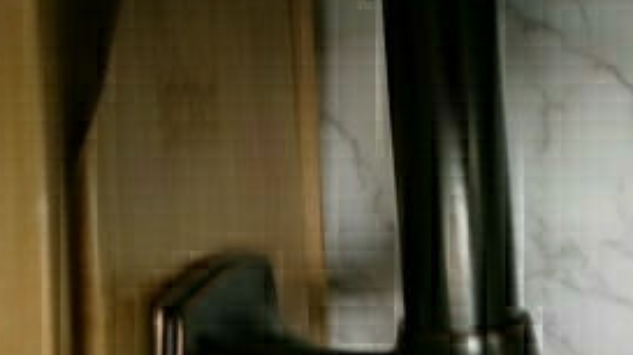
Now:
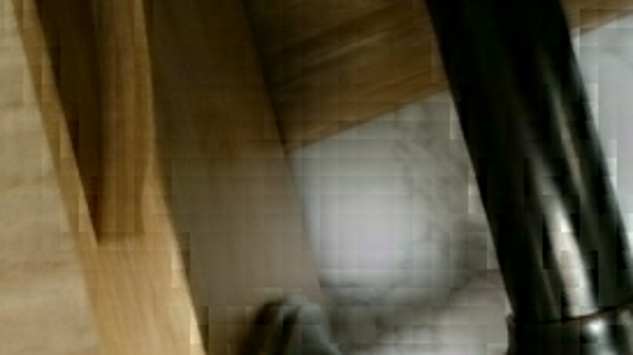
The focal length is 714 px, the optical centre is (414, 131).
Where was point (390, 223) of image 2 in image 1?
out of view
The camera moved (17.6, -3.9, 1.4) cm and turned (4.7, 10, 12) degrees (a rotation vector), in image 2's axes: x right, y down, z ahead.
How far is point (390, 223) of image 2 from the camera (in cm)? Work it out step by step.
Same point in image 1: out of view, so can't triangulate
Depth ≈ 20.4 cm
